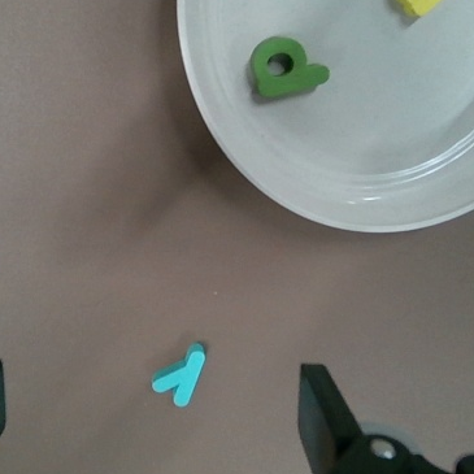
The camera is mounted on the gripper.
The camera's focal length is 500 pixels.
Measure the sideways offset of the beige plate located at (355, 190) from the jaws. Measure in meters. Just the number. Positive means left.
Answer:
-0.091
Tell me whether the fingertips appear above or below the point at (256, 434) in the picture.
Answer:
above
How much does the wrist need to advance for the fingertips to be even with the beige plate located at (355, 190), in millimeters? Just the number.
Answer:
83
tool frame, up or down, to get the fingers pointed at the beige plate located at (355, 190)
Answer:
up
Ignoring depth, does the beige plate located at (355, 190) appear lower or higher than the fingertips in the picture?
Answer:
higher
